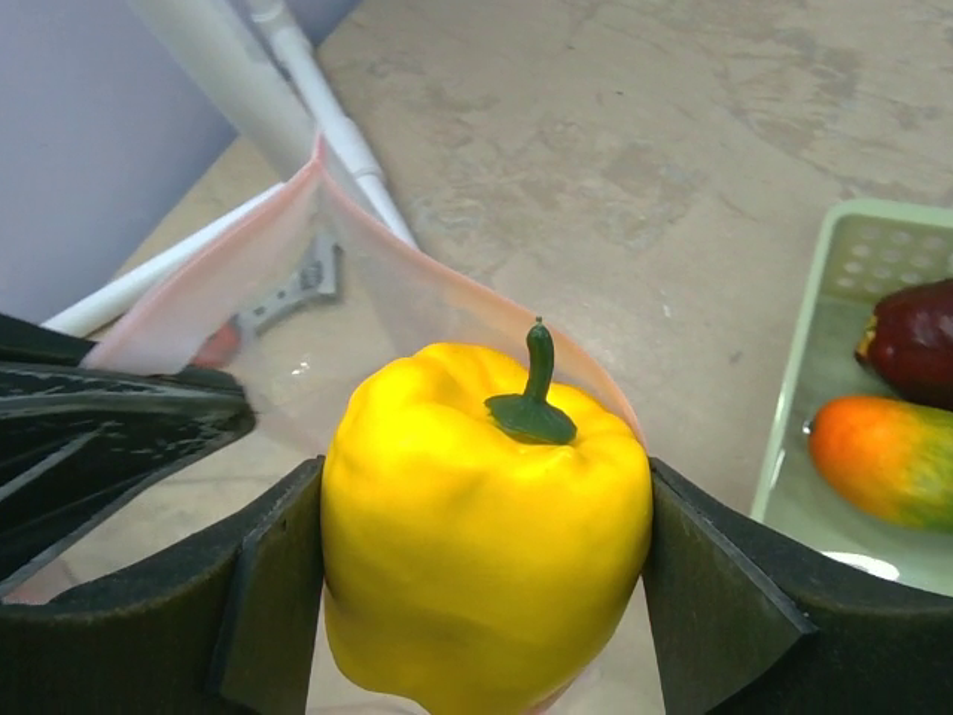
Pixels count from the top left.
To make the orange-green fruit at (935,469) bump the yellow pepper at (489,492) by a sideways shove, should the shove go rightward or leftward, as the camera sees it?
Leftward.
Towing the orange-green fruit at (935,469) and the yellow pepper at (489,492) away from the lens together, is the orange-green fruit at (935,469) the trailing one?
No.
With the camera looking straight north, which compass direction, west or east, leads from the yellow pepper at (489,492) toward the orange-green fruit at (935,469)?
East.
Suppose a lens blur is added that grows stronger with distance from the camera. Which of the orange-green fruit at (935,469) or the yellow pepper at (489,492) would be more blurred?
The orange-green fruit.
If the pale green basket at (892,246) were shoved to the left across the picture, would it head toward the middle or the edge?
The middle.
